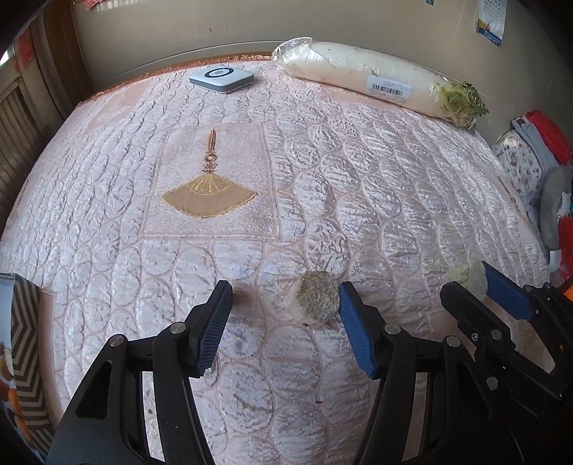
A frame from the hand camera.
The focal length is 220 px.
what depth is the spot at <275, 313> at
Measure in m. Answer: Approx. 0.122 m
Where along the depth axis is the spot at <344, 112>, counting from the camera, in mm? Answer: Approx. 224 mm
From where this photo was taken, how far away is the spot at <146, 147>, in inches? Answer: Approx. 7.4 in
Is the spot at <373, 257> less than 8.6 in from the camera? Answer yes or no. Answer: Yes
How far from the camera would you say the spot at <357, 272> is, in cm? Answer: Approx. 13.5 cm
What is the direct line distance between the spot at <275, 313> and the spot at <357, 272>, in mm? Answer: Approx. 58 mm
